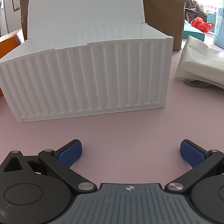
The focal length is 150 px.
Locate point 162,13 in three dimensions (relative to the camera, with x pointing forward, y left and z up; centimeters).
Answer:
(29.8, -11.5, 23.9)

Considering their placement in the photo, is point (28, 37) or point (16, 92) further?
point (28, 37)

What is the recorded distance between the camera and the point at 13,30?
1.24 m

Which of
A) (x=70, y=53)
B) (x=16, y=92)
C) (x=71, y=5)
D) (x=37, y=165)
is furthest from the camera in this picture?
(x=71, y=5)

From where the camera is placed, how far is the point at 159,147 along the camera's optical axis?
0.15 m

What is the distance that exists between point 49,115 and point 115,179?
0.398 ft

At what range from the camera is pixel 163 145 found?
151mm

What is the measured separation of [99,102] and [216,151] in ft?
0.46

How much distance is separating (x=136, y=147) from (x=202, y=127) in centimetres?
8.7

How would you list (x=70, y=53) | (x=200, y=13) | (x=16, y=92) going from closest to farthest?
1. (x=70, y=53)
2. (x=16, y=92)
3. (x=200, y=13)

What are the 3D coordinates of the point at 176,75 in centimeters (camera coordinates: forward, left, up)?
(24.3, -11.0, 6.4)

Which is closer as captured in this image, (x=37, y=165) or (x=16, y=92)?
(x=37, y=165)

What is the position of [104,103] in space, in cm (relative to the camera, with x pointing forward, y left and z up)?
(18.8, 0.9, 1.1)

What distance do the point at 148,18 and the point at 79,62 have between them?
261 millimetres

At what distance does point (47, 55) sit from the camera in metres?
0.14

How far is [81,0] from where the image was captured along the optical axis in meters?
0.20

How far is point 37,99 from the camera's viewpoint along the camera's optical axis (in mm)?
176

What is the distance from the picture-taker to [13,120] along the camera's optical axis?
0.668 feet

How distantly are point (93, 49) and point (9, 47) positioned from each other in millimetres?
203

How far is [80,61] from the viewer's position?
0.492 feet

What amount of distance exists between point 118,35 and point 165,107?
0.14 metres

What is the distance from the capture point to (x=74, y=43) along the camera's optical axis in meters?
0.24

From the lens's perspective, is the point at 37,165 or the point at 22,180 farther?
the point at 37,165
